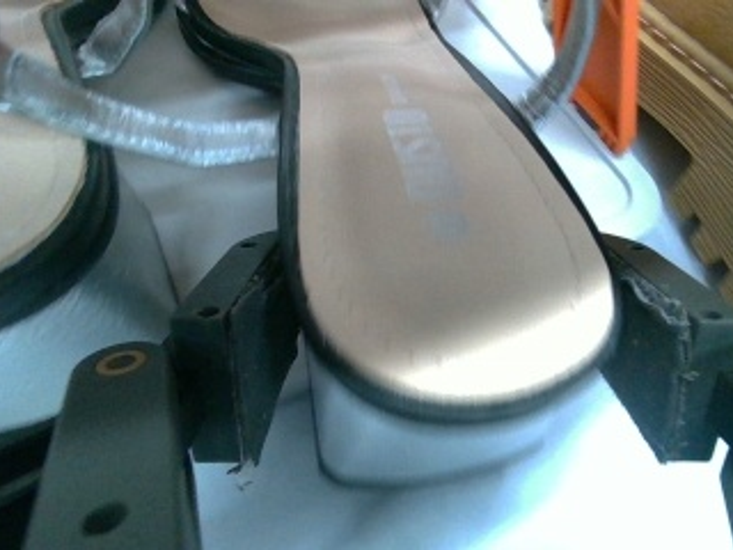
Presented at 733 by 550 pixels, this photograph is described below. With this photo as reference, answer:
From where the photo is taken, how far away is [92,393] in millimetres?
66

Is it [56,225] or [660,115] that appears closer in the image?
[56,225]

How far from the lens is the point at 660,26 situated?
15.4cm

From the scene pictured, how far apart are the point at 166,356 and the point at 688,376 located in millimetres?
75

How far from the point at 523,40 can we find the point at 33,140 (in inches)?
7.38

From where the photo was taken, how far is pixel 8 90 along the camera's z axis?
0.315 ft

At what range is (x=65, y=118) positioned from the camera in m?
0.09

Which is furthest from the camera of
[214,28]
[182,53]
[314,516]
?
[182,53]

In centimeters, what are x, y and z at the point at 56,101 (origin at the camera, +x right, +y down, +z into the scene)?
(-5.7, -3.2, 9.5)

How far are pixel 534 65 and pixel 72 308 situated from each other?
17.2cm

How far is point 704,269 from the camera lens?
15.1cm

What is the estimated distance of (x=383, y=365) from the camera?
0.07 meters

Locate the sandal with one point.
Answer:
(440,218)

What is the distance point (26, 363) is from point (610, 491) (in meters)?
0.13

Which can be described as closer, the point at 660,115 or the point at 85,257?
the point at 85,257

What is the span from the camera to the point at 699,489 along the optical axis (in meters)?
0.12

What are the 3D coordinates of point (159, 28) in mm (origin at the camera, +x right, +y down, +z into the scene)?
(-74, -89, 185)

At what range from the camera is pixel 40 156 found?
0.09 m
